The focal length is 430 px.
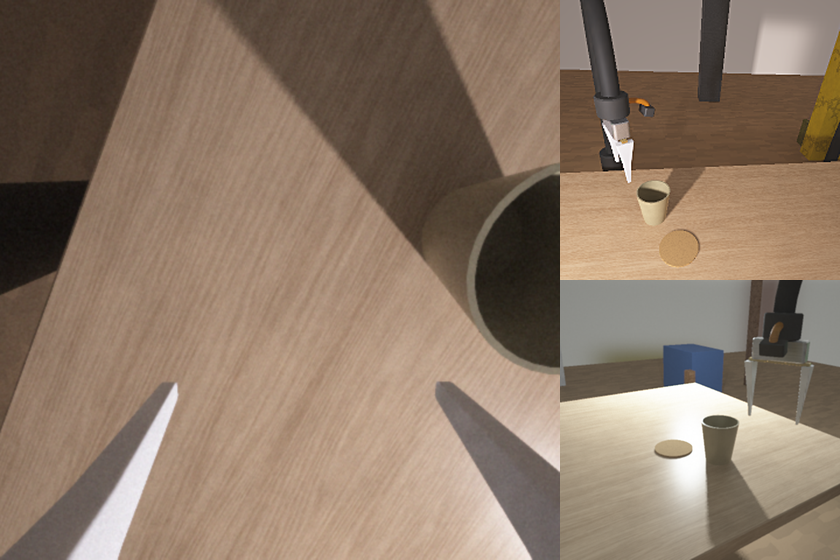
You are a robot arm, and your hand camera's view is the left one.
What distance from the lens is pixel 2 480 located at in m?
0.291

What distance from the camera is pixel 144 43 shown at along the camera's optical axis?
0.225m

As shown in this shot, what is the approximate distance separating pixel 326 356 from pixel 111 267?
5.61 inches

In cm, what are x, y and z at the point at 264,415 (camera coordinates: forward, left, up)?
(27.8, 1.0, -8.9)

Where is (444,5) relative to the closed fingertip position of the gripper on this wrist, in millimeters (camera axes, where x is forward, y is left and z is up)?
(61, -75, 183)

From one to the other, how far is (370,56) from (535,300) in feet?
0.500

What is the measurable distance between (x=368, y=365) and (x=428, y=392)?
0.141ft

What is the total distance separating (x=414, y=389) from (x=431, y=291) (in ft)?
0.214

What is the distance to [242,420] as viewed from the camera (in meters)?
0.279

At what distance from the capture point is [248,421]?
10.99 inches

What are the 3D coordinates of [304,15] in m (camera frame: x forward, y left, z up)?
(0.222, -0.012, 0.137)

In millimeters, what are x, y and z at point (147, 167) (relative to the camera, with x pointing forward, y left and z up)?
(240, 75, 64)

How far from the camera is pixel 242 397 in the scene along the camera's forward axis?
275 millimetres

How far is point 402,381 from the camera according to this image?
10.71 inches

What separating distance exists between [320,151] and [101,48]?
0.752m

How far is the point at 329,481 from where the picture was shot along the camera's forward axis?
290 millimetres

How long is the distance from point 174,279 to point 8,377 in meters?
0.919

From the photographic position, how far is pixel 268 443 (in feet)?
0.929

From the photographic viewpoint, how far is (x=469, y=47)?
0.226m
